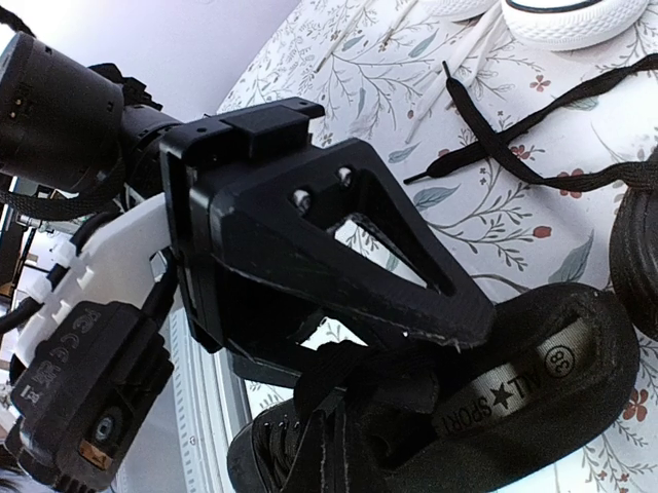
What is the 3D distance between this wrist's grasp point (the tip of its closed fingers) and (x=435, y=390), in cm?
3.8

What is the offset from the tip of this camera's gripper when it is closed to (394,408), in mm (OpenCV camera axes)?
(21, 5, 19)

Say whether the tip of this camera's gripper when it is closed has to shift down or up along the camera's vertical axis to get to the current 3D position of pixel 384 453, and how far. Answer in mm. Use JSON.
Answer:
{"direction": "down", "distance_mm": 23}

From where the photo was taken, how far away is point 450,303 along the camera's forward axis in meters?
0.088

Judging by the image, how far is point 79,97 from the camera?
0.341 feet

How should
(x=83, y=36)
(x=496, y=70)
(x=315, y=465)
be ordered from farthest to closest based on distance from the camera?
(x=83, y=36) > (x=496, y=70) > (x=315, y=465)

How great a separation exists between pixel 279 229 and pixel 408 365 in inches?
2.64

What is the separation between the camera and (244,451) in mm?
185

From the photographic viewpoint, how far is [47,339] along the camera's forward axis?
0.214 feet

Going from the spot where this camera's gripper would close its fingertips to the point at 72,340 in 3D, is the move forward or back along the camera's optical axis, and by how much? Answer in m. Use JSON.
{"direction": "back", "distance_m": 0.026}

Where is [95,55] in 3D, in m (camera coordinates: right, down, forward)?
(-0.458, -0.367, 0.505)

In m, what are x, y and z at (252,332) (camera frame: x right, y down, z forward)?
(-0.030, 0.034, 0.129)

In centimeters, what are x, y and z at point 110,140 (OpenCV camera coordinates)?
(-9.3, -4.4, 12.4)

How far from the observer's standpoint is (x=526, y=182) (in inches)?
5.96

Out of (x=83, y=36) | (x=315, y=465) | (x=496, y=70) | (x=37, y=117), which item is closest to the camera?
(x=315, y=465)

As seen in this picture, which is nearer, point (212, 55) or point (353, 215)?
point (353, 215)

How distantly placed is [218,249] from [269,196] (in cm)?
2.0

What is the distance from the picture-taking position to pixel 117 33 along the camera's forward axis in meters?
0.492

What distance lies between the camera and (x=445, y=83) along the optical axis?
0.210 meters

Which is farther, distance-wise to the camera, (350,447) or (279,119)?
(279,119)

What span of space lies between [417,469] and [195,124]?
137 millimetres

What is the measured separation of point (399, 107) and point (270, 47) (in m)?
0.387

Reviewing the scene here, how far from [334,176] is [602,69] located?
16.9cm

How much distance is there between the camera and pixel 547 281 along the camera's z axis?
0.454ft

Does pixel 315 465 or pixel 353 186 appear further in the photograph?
pixel 353 186

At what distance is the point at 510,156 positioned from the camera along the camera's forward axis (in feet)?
0.543

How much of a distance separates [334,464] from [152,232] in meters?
0.086
